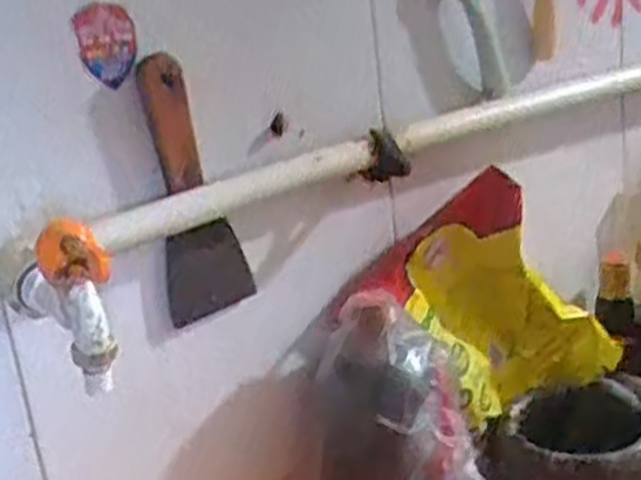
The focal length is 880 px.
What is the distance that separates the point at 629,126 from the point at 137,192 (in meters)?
0.513

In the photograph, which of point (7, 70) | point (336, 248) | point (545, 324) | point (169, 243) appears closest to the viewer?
point (7, 70)

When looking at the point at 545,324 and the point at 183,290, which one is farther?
the point at 545,324

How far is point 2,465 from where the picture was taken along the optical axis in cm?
59.4

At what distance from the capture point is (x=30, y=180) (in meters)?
0.572

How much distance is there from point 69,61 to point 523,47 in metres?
0.432

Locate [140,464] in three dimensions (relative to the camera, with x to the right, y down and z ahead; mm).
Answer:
(-135, 169, 667)

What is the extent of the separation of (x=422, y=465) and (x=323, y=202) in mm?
213

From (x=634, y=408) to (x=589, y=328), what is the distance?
0.078 metres

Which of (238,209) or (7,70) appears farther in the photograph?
(238,209)

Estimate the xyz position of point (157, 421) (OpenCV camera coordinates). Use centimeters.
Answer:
(-12.1, 13.5, 65.8)

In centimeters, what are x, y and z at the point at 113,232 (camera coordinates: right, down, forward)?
(-14.1, -0.5, 60.2)

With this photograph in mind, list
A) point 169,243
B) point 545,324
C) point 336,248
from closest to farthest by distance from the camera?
point 169,243, point 336,248, point 545,324

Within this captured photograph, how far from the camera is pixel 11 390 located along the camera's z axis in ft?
1.912

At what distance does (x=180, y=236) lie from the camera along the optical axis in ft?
2.063

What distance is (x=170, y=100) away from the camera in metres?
0.591

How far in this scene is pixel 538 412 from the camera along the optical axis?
2.537 ft

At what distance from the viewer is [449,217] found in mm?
707

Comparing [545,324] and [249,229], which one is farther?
[545,324]

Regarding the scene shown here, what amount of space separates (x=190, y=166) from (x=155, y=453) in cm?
22.2

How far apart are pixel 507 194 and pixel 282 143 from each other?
0.210m

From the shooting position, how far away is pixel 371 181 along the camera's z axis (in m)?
0.712

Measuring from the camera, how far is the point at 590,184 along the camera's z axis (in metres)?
0.893
